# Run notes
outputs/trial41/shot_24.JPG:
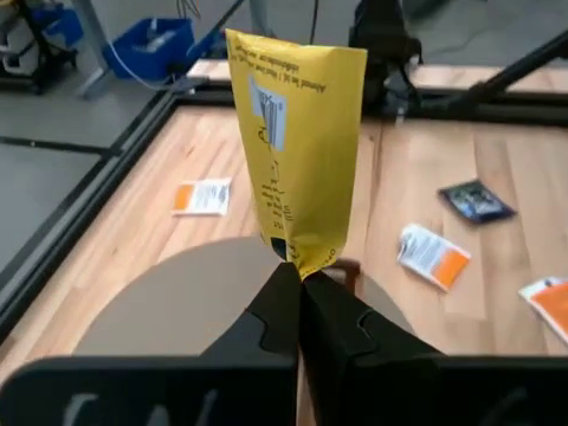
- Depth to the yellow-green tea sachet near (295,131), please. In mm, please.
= 94
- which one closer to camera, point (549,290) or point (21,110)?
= point (549,290)
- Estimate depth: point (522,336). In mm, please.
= 393
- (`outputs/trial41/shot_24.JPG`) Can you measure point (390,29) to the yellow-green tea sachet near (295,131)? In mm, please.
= 550
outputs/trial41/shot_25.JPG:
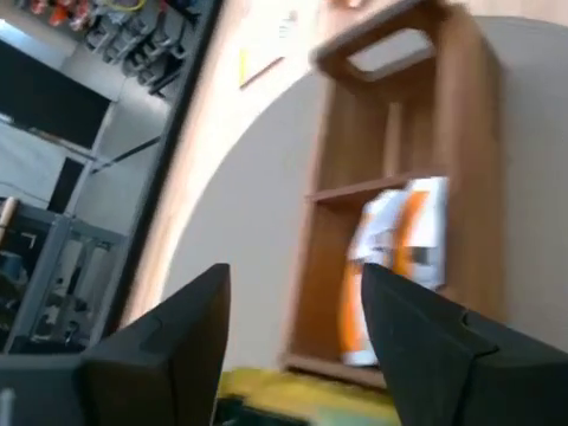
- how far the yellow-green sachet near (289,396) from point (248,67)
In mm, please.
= 355
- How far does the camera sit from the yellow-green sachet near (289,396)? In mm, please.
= 145
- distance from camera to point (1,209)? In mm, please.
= 2185
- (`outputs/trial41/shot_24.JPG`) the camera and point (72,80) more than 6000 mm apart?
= no
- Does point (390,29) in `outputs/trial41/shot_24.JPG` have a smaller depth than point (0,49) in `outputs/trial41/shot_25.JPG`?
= yes
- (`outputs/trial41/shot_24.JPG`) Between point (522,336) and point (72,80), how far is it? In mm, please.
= 3240
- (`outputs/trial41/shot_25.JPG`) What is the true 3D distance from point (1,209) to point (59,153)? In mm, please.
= 2281
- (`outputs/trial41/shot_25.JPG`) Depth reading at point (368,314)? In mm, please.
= 100
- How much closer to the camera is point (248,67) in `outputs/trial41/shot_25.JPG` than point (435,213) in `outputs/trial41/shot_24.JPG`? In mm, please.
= 98
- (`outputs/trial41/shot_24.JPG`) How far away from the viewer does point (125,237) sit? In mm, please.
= 523
